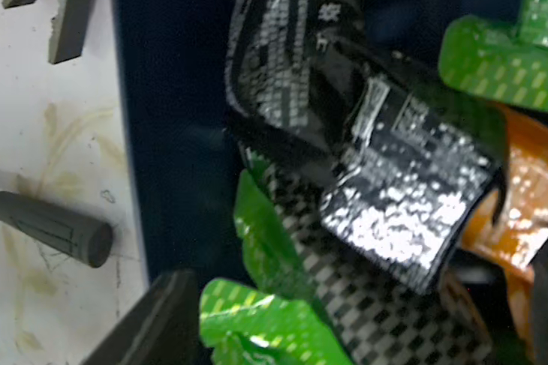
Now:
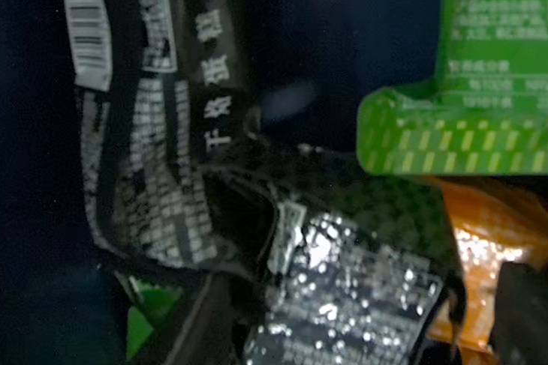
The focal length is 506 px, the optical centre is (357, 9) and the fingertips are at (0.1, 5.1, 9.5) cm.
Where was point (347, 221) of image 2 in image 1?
[420, 105]
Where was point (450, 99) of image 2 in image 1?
[527, 36]
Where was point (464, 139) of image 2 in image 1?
[536, 78]
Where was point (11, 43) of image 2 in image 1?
out of view
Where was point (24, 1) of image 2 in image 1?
out of view
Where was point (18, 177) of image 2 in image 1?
[187, 38]
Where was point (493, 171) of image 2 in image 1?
out of view
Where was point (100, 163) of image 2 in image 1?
[239, 35]
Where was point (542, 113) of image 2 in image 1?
out of view
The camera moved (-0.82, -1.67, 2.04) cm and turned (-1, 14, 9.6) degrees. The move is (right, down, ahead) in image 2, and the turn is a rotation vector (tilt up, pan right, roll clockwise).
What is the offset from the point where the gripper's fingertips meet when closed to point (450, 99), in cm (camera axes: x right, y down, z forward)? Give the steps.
Match in image 1: (527, 36)
Lens distortion: small
With the camera's turn undone = (527, 36) rotated by (1, -14, -9.6) degrees = (399, 9)
Shift in y = 9 - 99 = -90 px
Pixels from centre = 9 - 9 = 0 px
Depth = (focal length · move down - pixels from centre · move ahead) / shift = (506 · (-1.67) - 0 · 2.04) / (-90) = (-845.02 - 0) / (-90) = -845.02 / (-90) = 9.4 cm
Right of the camera ≈ 1.7 cm
Down from the camera ≈ 1.5 cm
From the fingertips = (right, down, depth) - fingertips = (1.7, 1.5, 9.4) - (0.1, 5.1, 9.5) = (1.6, -3.6, -0.1) cm
Between the fingers? no
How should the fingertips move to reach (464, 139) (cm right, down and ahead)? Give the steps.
Match in image 1: (536, 78)
Lens distortion: small
With the camera's turn undone = (536, 78) rotated by (1, -14, -9.6) degrees = (413, 46)
Shift in y = 46 - 139 = -93 px
Pixels from centre = 46 - 9 = 37 px
Depth = (focal length · move down - pixels from centre · move ahead) / shift = (506 · (-1.67) - 37 · 2.04) / (-93) = (-845.02 - 75.48) / (-93) = -920.5 / (-93) = 9.9 cm
Right of the camera = (x - centre x) · depth / focal length = (464 - 357) · 9.9 / 506 = 2.1 cm
Down from the camera = (y - centre y) · depth / focal length = (139 - 9) · 9.9 / 506 = 2.5 cm
From the fingertips = (right, down, depth) - fingertips = (2.1, 2.5, 9.9) - (0.1, 5.1, 9.5) = (2.0, -2.6, 0.4) cm
Between the fingers? no
